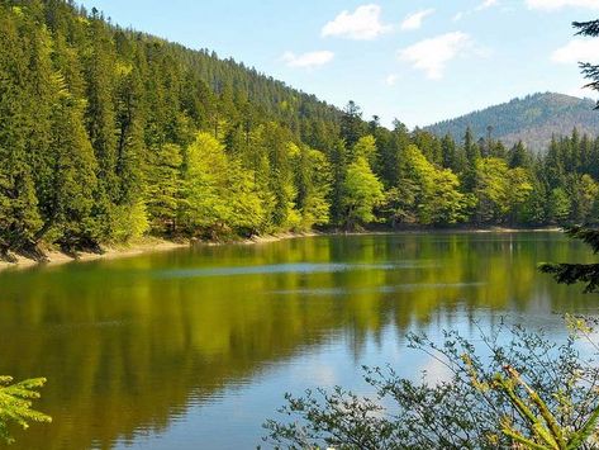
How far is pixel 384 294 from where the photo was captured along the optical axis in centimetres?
2966

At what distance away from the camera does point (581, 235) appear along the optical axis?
7871mm

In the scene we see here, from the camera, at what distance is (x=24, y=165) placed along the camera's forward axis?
1611 inches

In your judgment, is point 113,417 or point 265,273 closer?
point 113,417

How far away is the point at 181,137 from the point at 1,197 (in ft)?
88.1

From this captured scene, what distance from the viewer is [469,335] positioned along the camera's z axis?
20666mm

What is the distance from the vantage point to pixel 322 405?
1328 centimetres

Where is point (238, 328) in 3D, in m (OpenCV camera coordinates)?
(-1.91, 3.25, 22.10)

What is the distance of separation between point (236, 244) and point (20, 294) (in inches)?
1487

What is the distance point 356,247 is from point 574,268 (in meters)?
52.6

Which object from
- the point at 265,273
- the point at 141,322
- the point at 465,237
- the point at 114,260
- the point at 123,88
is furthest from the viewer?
the point at 465,237

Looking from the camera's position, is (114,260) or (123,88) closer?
(114,260)

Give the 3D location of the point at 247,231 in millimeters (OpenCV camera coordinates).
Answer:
(-5280, 645, 71670)

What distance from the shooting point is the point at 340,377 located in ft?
52.3

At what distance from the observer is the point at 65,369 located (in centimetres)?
1658

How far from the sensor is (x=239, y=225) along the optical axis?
226 feet

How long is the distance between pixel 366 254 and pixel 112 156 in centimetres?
1994

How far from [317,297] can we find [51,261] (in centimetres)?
2141

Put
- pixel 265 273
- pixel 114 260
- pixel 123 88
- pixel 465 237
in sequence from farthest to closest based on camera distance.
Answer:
pixel 465 237
pixel 123 88
pixel 114 260
pixel 265 273

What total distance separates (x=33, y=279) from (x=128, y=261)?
1143 cm

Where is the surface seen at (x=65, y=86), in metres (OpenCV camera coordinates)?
(-18.22, -10.73, 54.60)

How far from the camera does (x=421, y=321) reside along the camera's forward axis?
75.3 feet

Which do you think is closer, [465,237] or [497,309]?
[497,309]
